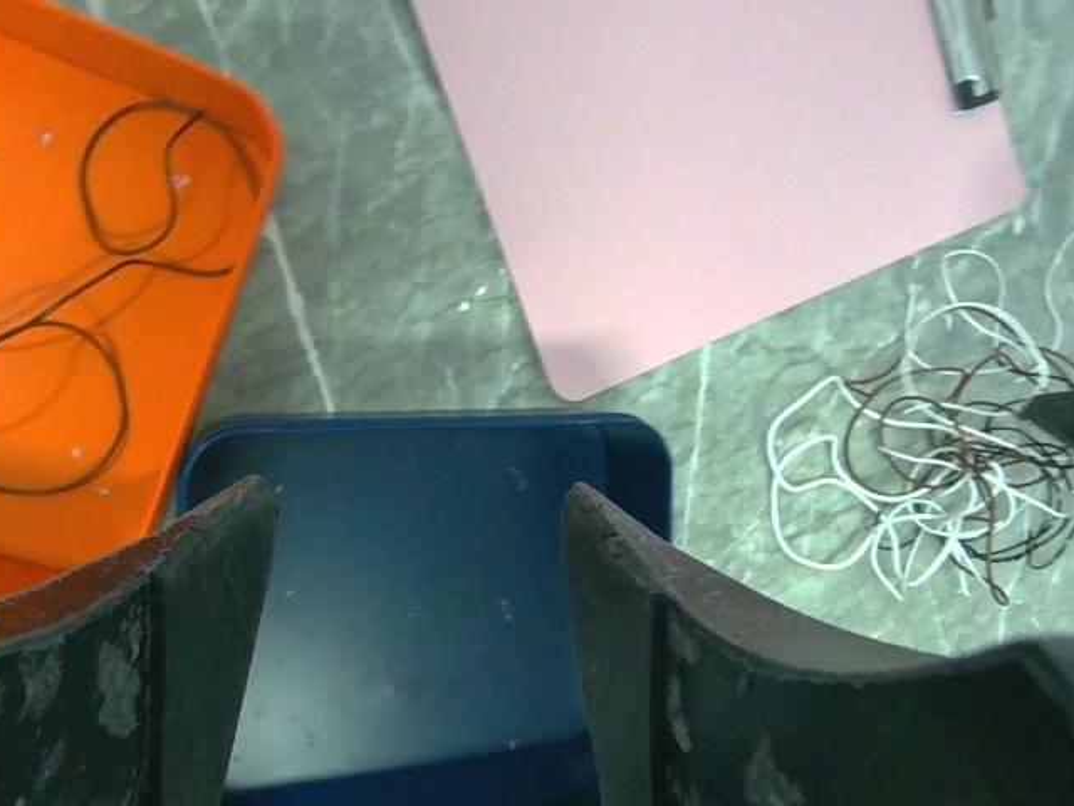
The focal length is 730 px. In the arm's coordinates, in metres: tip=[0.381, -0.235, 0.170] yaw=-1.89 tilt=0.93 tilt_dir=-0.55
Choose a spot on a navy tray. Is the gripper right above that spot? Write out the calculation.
Navy tray: pixel (410, 706)
Going straight down, the gripper lands at: (322, 450)
Error right in the picture: about 0.041 m
Error up in the picture: about -0.113 m
Picture right, in the arm's axes = (cos(yaw), sin(yaw)) = (cos(-1.89), sin(-1.89)) = (-0.314, -0.949)
Picture up, in the arm's axes = (-sin(yaw), cos(yaw)) = (0.949, -0.314)
Move = error right * picture right + error up * picture up = 0.041 * (-0.314, -0.949) + (-0.113) * (0.949, -0.314) = (-0.120, -0.003) m
New position = tip + move = (0.381, -0.235) + (-0.120, -0.003) = (0.261, -0.238) m
Distance to move = sqrt((-0.120)^2 + (-0.003)^2) = 0.120 m
Lined up (within 0.02 m)? 0.120 >= 0.02, so no
